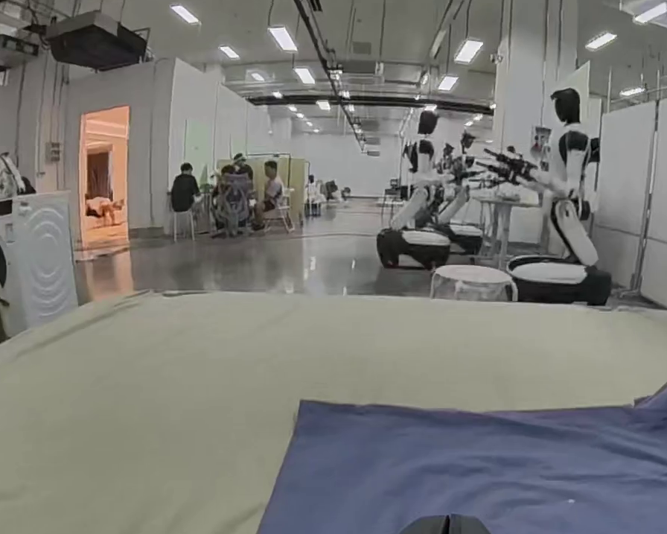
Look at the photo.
The z-distance from the camera to point x=394, y=144 is 747 centimeters.
Of point x=345, y=279 and point x=493, y=250, the one sitting further away is point x=493, y=250.
Point x=299, y=49 sits 780 centimeters from the camera.
Of point x=289, y=132 and point x=339, y=430, the one nearer the lens is point x=339, y=430.
